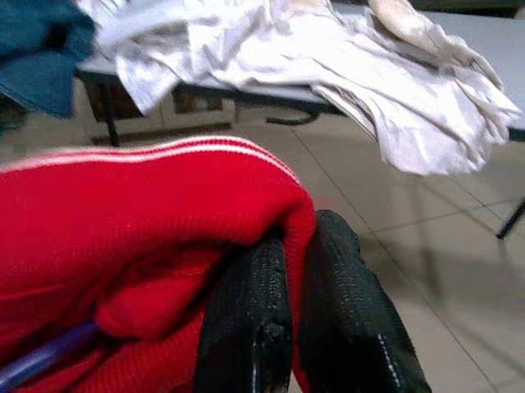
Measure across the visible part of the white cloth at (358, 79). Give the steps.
Real span ≈ 52.9 cm
Edge pixels: (108, 22), (516, 115)
Apparent span = √((516 - 108)² + (115 - 22)²) = 418 px
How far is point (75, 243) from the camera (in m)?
0.07
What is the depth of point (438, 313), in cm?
93.9
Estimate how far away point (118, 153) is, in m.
0.08
